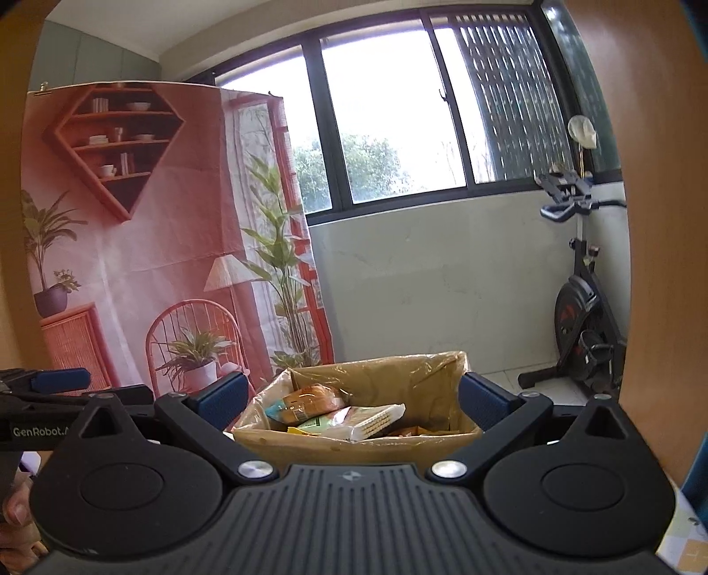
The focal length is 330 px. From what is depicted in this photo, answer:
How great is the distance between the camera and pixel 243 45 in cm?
159.1

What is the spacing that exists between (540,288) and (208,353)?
64.88 inches

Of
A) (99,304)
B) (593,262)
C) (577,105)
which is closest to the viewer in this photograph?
(99,304)

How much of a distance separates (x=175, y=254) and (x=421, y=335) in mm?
1296

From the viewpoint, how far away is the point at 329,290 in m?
1.838

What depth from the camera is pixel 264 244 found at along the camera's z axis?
54.23 inches

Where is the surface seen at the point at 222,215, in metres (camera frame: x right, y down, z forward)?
(-0.513, -0.310, 1.215)

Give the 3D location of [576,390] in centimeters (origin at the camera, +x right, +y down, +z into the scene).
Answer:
(110.6, 48.1, 130.3)

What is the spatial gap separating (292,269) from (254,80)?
1.398 m

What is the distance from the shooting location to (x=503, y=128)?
5.276 feet

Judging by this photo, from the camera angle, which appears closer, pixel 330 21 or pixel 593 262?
pixel 593 262

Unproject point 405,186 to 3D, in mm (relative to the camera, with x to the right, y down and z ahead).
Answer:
(299, -602, 1785)

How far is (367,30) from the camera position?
1.599 metres

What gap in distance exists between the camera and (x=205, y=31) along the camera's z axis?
155.3cm

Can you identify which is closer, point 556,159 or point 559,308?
point 559,308

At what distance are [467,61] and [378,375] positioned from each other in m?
1.971

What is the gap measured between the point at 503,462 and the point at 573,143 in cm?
208.8

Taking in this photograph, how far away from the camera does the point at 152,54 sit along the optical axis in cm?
156.7

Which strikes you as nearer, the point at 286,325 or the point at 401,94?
the point at 286,325

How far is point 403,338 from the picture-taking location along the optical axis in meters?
1.799

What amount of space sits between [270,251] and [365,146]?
0.881 m

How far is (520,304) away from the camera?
1.633 metres

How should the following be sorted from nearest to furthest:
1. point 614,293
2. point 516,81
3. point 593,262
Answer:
point 593,262 < point 614,293 < point 516,81
